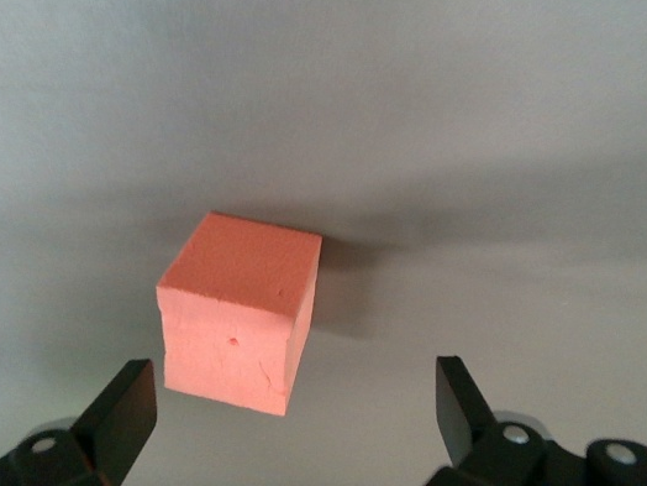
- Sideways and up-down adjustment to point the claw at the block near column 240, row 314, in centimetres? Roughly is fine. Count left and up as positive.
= [2, 1]
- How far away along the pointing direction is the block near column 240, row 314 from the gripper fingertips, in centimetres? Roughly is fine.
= 2
